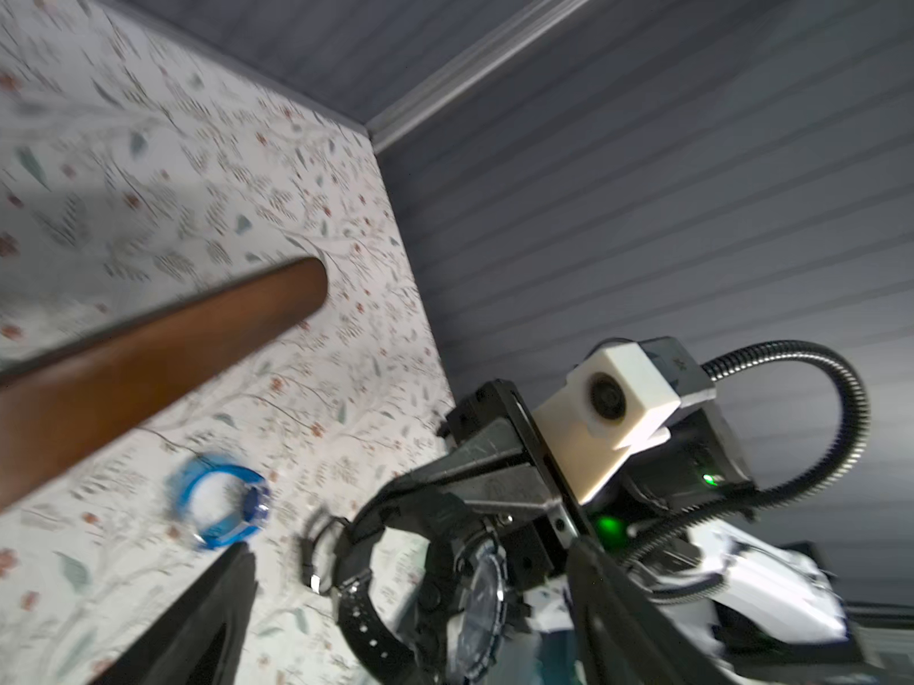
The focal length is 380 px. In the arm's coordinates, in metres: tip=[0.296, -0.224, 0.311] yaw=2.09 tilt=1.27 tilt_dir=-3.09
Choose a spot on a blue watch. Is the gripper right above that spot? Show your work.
Blue watch: at (224, 504)
Going straight down, the gripper lands at: (12, 583)
Offset right in the picture ≈ 0.126 m
Offset up in the picture ≈ 0.062 m
Picture right, in the arm's axes = (cos(yaw), sin(yaw)) = (cos(2.09), sin(2.09)) = (-0.496, 0.868)
Picture up, in the arm's axes = (-sin(yaw), cos(yaw)) = (-0.868, -0.496)
Move = offset right · picture right + offset up · picture up = 0.126 · (-0.496, 0.868) + 0.062 · (-0.868, -0.496) = (-0.116, 0.079) m
Target = tip + move = (0.296, -0.224) + (-0.116, 0.079) = (0.180, -0.145) m
Distance to move = √((-0.116)² + 0.079²) = 0.140 m
Lined up (within 0.02 m)? 0.140 ≥ 0.02, so no
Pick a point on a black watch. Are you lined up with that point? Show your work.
Black watch: at (474, 592)
Going straight down, the gripper lands at: (12, 583)
Offset right in the picture ≈ 0.053 m
Offset up in the picture ≈ -0.006 m
Picture right, in the arm's axes = (cos(yaw), sin(yaw)) = (cos(2.09), sin(2.09)) = (-0.496, 0.868)
Picture up, in the arm's axes = (-sin(yaw), cos(yaw)) = (-0.868, -0.496)
Move = offset right · picture right + offset up · picture up = 0.053 · (-0.496, 0.868) + (-0.006) · (-0.868, -0.496) = (-0.021, 0.049) m
Target = tip + move = (0.296, -0.224) + (-0.021, 0.049) = (0.275, -0.175) m
Distance to move = √((-0.021)² + 0.049²) = 0.053 m
Lined up (within 0.02 m)? 0.053 ≥ 0.02, so no
